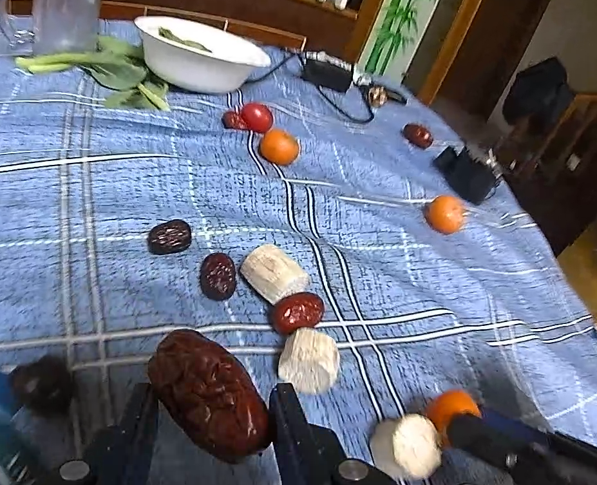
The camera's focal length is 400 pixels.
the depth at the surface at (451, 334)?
0.261 m

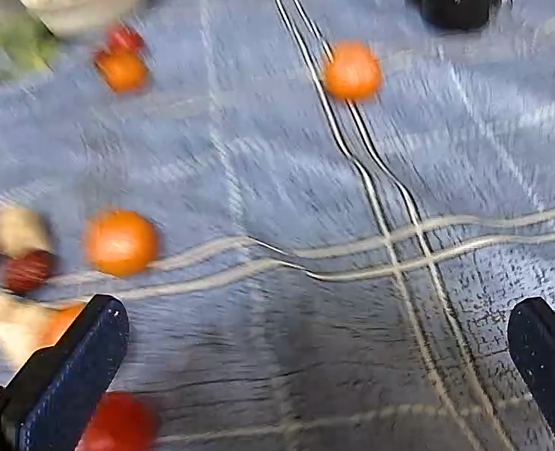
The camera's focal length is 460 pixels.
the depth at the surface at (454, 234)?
0.198 m

